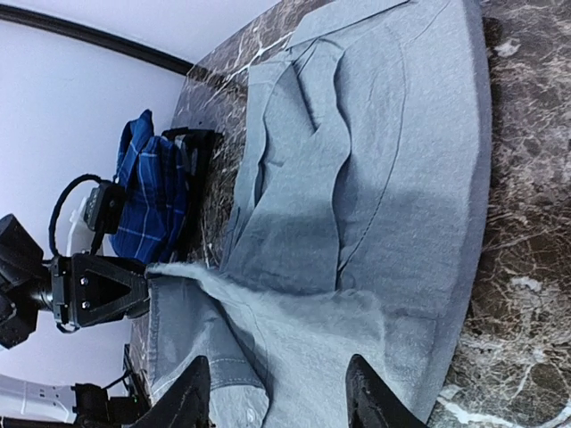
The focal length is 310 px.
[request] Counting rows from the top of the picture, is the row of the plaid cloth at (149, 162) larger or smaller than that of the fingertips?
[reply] Smaller
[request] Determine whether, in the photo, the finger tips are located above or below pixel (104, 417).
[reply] Above
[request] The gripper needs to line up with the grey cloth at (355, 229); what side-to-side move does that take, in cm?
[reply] Right by 4.5 cm
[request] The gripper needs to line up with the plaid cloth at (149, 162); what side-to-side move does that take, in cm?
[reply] Left by 16.8 cm
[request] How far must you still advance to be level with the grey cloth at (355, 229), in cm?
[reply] 9.3 cm
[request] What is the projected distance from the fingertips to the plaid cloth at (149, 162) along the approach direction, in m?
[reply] 0.300 m
